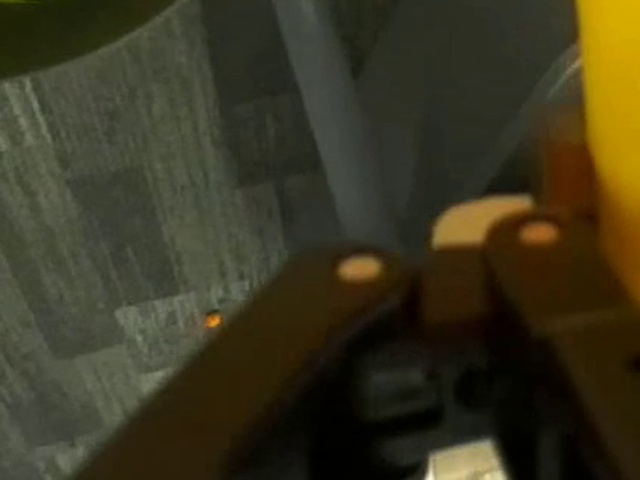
pixel column 627, row 410 depth from viewpoint - 0.09 m.
pixel column 255, row 379 depth from viewpoint - 0.11 m.
pixel column 66, row 208 depth from viewpoint - 1.94 m.
pixel column 255, row 454 depth from viewpoint - 0.10 m.
pixel column 135, row 387 depth from viewpoint - 2.46 m.
pixel column 96, row 320 depth from viewpoint - 2.23 m.
